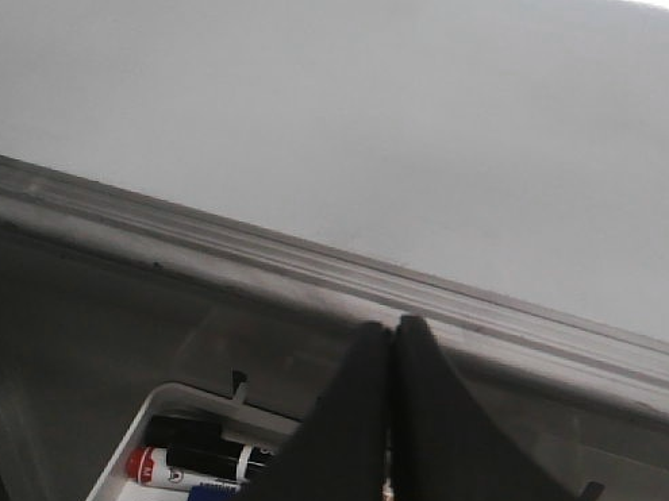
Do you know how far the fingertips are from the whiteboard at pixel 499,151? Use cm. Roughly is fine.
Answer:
10
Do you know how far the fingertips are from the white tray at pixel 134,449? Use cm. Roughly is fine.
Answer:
22
